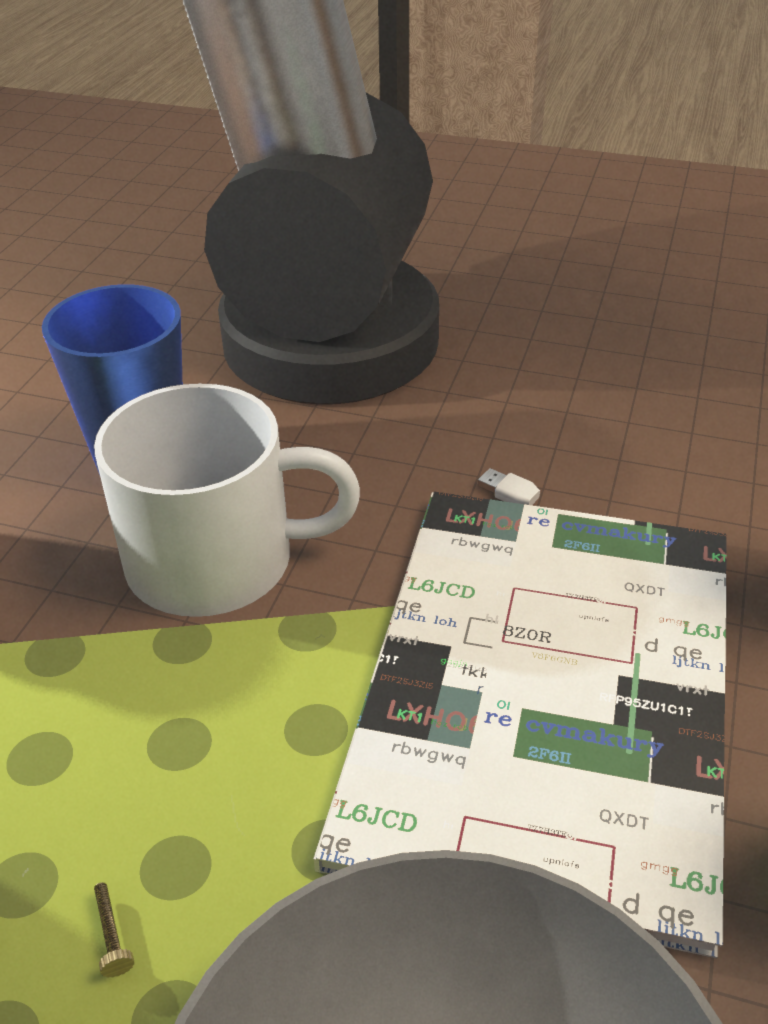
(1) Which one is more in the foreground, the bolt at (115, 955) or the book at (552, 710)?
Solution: The bolt
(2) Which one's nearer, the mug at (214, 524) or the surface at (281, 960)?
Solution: The surface at (281, 960)
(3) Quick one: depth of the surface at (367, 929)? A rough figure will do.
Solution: 0.37 m
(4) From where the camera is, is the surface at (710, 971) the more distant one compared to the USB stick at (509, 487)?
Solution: No
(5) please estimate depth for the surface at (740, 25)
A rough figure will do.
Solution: 3.29 m
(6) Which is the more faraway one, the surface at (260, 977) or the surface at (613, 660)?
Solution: The surface at (613, 660)
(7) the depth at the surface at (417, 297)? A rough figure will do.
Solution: 0.67 m
